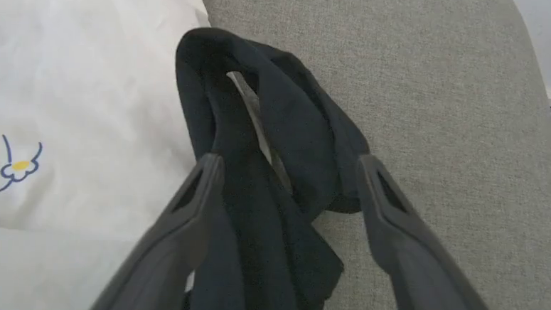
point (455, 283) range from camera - 66 millimeters
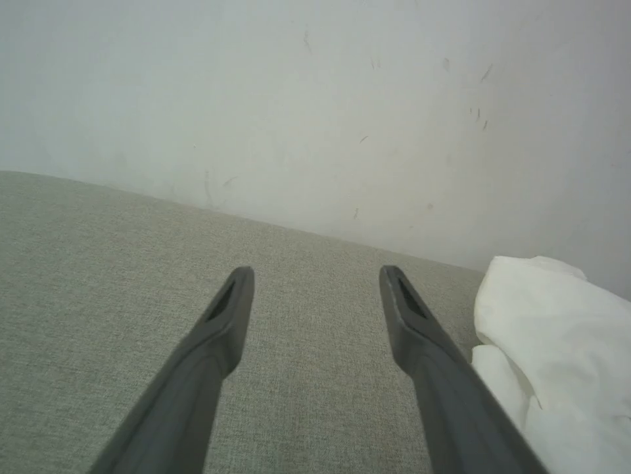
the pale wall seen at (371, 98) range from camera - 486 millimeters
